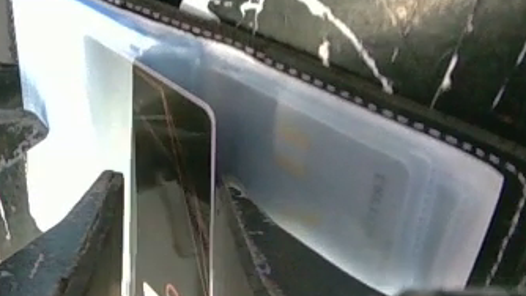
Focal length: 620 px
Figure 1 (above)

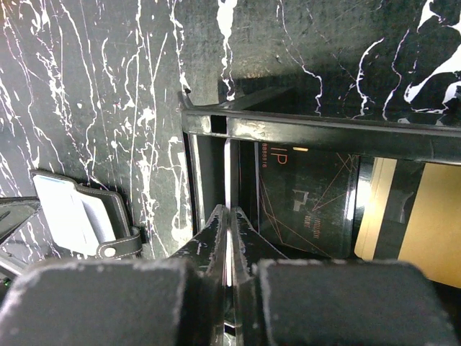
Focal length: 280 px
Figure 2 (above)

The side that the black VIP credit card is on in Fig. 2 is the right.
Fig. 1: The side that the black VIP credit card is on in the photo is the left.
